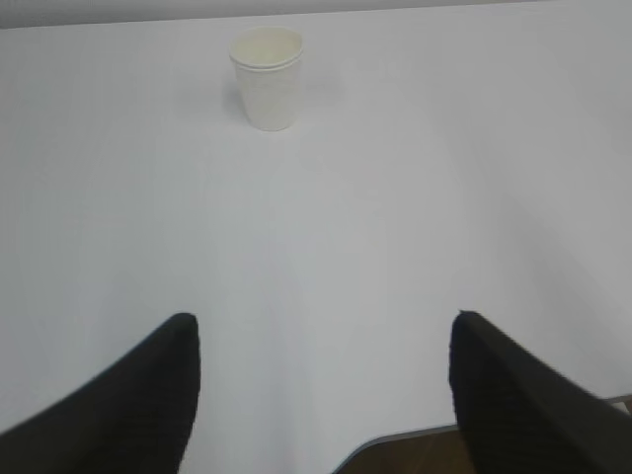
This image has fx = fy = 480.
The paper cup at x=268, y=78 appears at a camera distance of 18.4 in.
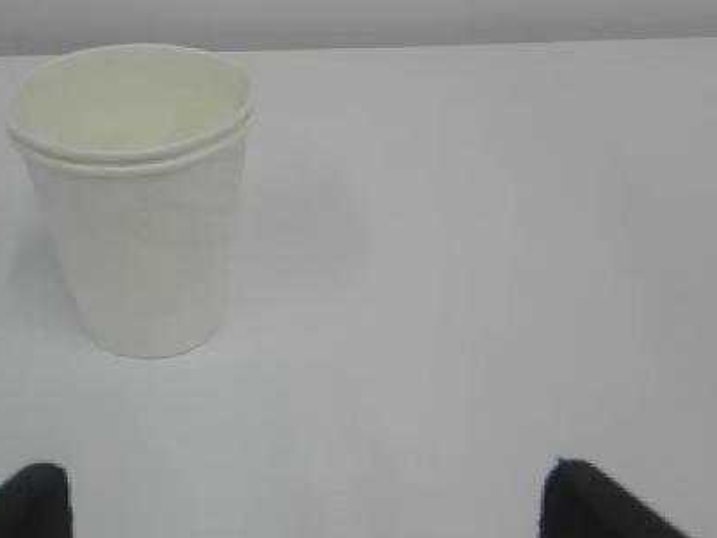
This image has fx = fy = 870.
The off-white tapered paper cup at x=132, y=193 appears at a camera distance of 9.6 in.
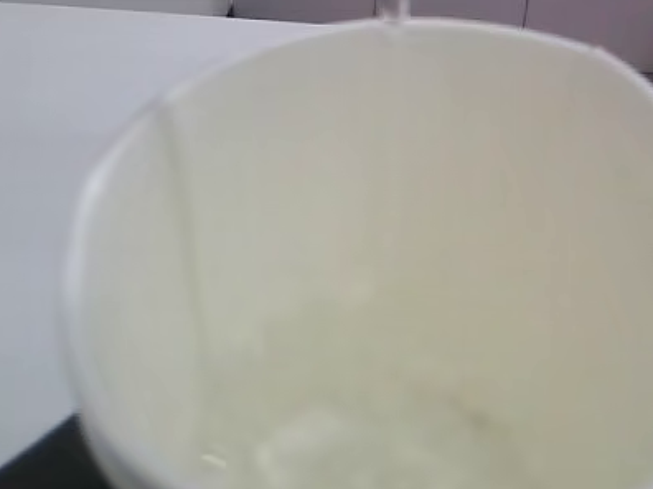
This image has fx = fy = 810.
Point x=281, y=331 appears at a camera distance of 5.2 in.
